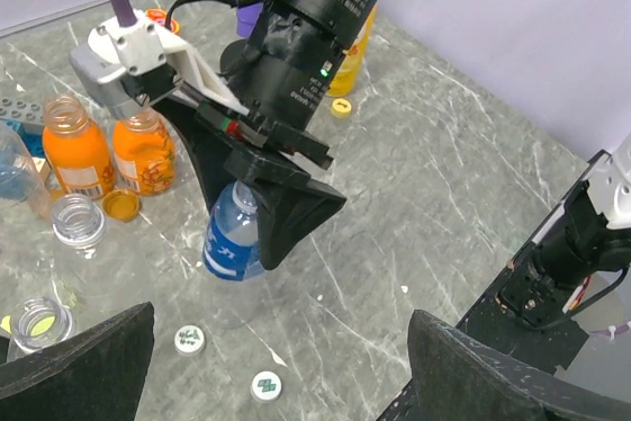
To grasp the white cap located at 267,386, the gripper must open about 30 mm.
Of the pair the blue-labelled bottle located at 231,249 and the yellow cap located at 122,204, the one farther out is the yellow cap.
